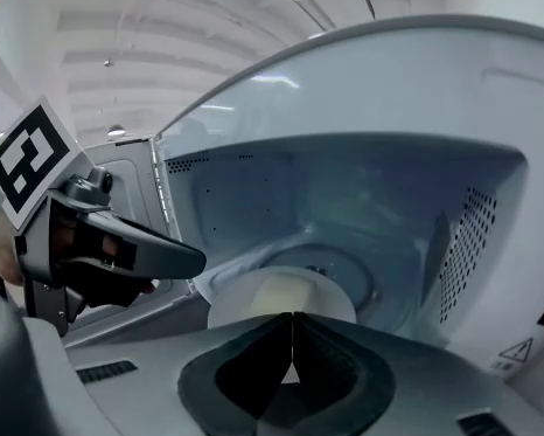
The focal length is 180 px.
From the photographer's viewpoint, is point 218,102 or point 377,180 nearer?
point 218,102

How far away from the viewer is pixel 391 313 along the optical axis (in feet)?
0.53

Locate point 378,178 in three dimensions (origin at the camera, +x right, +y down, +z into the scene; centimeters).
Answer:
(18.5, -7.2, 27.1)

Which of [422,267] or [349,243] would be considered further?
[349,243]

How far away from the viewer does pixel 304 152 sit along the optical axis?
357 millimetres

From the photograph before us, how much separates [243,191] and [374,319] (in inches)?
11.22

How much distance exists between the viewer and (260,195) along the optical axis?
0.36m

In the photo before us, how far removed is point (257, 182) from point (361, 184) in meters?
0.20

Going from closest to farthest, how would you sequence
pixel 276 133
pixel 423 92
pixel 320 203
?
pixel 423 92 → pixel 276 133 → pixel 320 203

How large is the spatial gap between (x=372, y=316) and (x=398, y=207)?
0.19 m

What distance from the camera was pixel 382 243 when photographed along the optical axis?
282mm

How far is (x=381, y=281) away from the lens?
0.21 metres

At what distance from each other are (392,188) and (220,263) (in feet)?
1.06

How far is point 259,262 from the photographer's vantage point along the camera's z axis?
29.6 cm

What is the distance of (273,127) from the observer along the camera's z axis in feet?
0.23

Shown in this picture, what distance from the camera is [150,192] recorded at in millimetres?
209

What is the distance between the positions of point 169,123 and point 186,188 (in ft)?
0.32

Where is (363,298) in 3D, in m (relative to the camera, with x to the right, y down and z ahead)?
(0.115, 0.103, 0.193)

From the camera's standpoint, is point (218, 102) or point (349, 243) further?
point (349, 243)

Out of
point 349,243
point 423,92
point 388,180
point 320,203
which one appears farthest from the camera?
point 320,203

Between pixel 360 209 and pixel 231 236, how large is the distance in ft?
0.81

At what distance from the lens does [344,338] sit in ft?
0.22

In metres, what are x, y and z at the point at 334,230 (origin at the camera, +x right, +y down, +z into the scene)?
(0.132, 0.027, 0.356)
